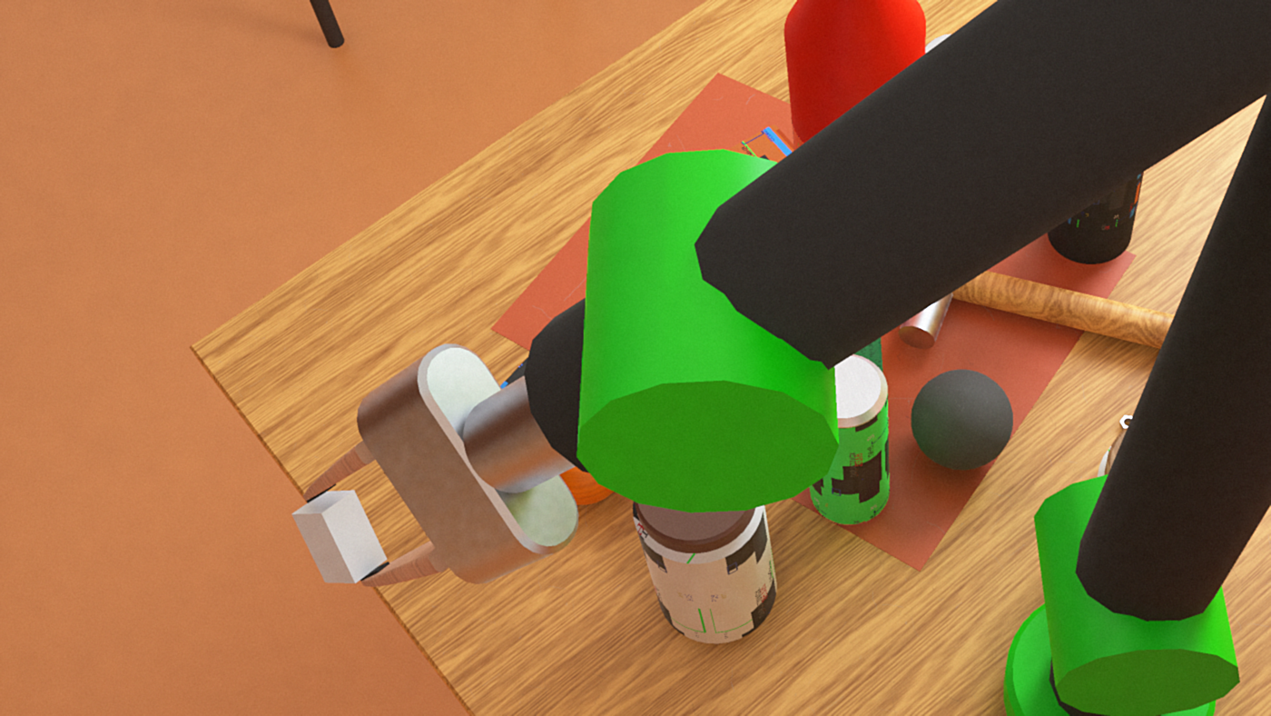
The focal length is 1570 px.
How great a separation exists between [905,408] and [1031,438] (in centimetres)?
8.7

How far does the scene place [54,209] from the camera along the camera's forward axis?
244.3 centimetres

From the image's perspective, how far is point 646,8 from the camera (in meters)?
2.501

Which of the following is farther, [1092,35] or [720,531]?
[720,531]

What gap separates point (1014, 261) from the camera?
45.26 inches

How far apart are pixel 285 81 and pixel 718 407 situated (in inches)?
84.03

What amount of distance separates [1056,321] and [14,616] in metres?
1.496

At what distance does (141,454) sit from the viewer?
85.06 inches

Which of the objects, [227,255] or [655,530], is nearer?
[655,530]

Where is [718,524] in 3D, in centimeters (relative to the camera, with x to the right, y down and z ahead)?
(4.8, 9.6, 90.6)

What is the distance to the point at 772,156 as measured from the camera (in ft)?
4.057

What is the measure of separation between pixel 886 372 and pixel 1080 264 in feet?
0.546

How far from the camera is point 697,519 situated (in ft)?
2.986

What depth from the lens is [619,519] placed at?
42.47 inches

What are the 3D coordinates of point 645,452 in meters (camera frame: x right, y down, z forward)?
(0.003, 0.033, 0.554)

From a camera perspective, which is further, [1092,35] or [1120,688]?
[1120,688]

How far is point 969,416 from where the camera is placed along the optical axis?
1.011 meters
